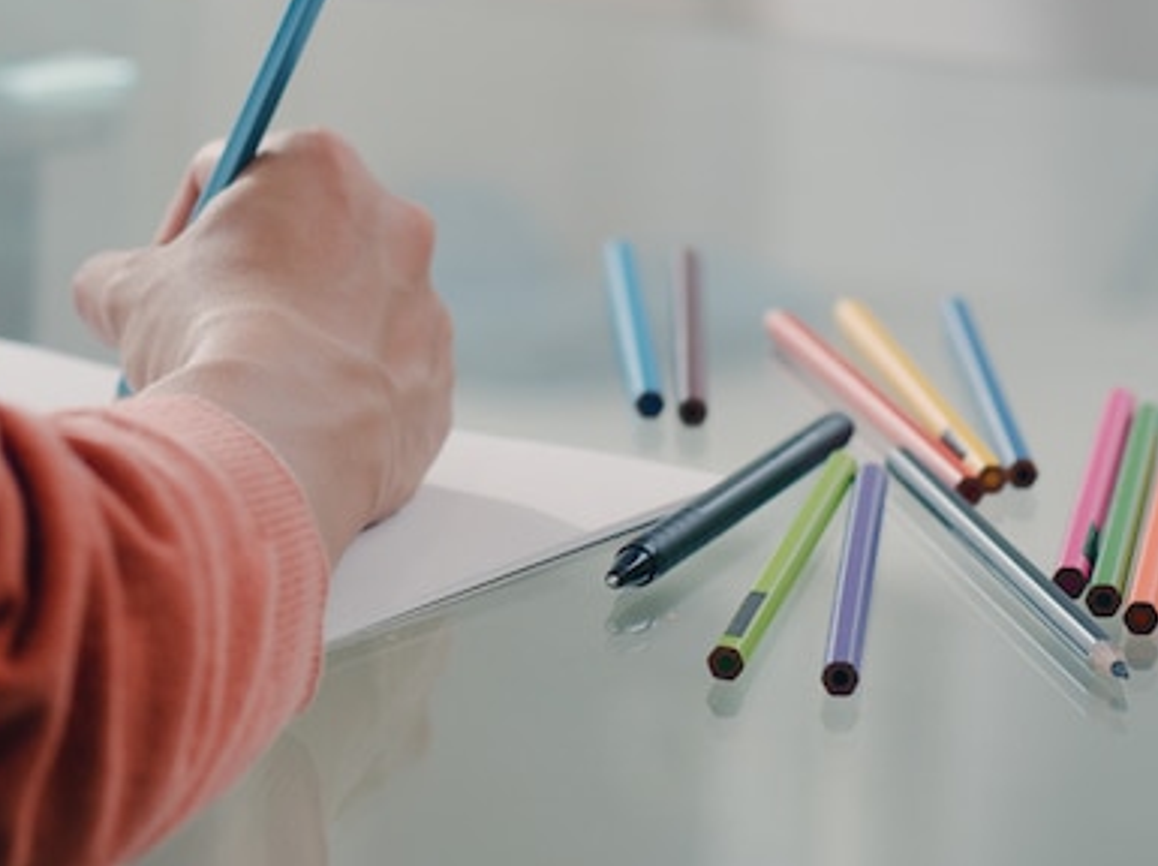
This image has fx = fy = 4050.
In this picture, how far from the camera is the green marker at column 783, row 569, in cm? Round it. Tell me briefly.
The distance from the camera to the green marker at column 783, row 569 is 135 cm.
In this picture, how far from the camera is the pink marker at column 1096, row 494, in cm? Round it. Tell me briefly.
The distance from the camera to the pink marker at column 1096, row 494 is 141 cm.
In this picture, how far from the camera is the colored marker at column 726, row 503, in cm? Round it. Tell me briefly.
The distance from the camera to the colored marker at column 726, row 503 is 138 cm.
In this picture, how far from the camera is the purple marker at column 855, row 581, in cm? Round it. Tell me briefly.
The distance from the camera to the purple marker at column 855, row 581 is 133 cm.
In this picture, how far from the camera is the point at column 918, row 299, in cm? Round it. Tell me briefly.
The distance from the camera to the point at column 918, row 299 is 167 cm.
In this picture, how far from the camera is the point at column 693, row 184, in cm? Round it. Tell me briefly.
The distance from the camera to the point at column 693, row 184 is 185 cm.
